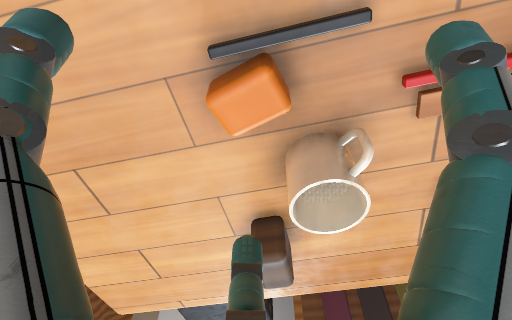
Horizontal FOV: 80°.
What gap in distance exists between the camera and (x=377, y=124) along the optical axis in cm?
38.7

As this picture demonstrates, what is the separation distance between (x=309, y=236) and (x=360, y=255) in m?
0.117

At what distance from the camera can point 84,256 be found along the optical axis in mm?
573

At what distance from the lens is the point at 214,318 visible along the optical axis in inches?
43.84

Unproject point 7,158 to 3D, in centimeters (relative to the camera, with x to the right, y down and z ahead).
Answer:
(-4.9, 0.0, 6.0)

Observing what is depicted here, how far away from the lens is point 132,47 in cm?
32.7

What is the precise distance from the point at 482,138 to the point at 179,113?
348 mm

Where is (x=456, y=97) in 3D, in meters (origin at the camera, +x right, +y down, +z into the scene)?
(0.054, -0.017, 0.081)

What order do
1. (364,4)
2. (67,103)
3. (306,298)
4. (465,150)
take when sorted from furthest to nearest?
(306,298)
(67,103)
(364,4)
(465,150)

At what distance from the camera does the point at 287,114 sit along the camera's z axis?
379mm

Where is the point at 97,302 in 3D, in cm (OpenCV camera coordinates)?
(-71.1, 63.9, 136.1)

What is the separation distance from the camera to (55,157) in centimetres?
42.3

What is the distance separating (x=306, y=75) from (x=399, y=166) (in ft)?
0.654

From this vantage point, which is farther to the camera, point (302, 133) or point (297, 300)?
point (297, 300)

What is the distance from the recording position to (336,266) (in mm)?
591

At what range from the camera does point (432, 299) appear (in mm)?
51

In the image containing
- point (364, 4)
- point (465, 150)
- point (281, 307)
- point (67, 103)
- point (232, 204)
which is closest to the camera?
point (465, 150)

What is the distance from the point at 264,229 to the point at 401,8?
1.103ft

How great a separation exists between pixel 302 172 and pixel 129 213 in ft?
1.013

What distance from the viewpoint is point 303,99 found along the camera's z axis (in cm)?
36.6

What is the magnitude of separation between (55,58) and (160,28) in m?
0.252

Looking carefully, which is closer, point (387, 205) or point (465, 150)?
point (465, 150)

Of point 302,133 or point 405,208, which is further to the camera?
point 405,208
